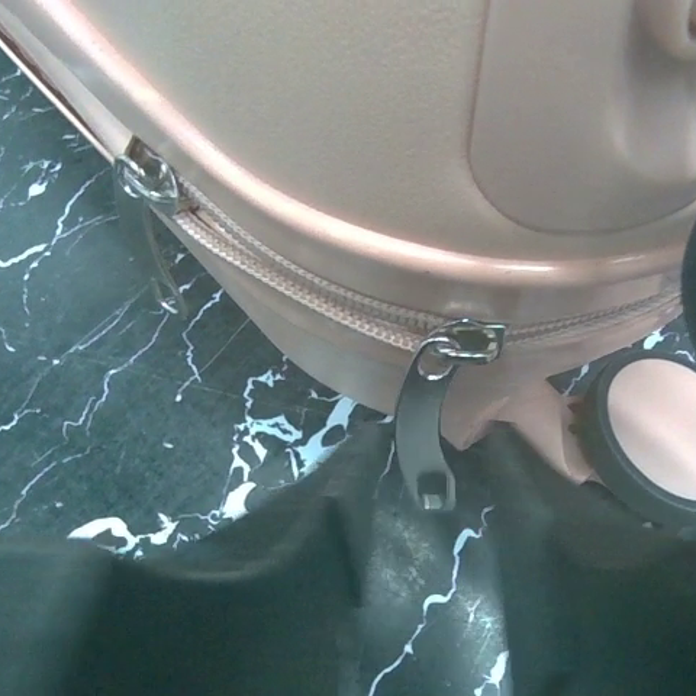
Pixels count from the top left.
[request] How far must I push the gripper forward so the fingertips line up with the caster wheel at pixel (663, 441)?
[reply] about 1.5 centimetres
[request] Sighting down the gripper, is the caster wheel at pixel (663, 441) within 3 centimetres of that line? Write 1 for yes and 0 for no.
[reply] 0
